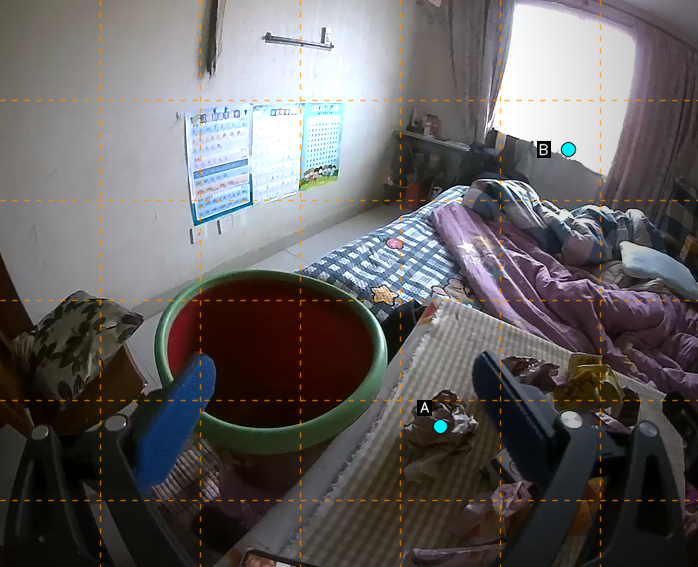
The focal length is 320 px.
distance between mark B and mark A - 289.4 cm
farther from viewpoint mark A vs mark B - mark B
